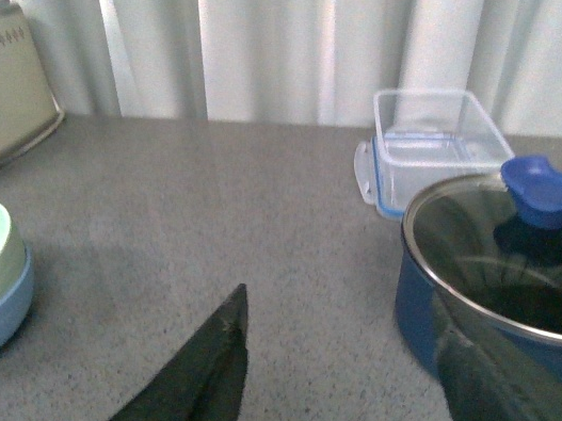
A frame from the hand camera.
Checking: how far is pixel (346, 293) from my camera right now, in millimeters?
373 millimeters.
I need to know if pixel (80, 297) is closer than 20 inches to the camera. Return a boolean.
True
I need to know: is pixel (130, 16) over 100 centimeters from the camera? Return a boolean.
False
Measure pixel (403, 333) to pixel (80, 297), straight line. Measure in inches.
10.9 inches.
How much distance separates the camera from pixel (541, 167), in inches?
10.7 inches.
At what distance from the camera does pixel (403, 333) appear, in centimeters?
32.3 centimeters.
